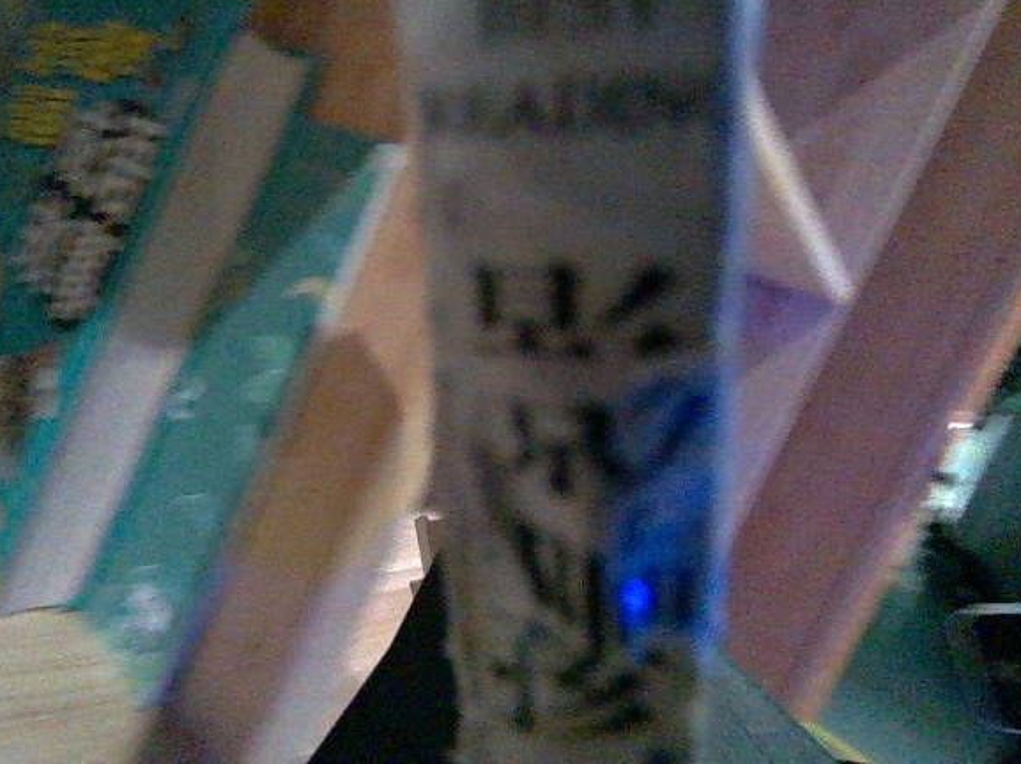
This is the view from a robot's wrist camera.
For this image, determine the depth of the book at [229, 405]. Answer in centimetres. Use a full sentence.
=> The distance between the lens and the book at [229, 405] is 26.4cm.
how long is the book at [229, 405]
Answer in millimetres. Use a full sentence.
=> The overall length of the book at [229, 405] works out to 220mm.
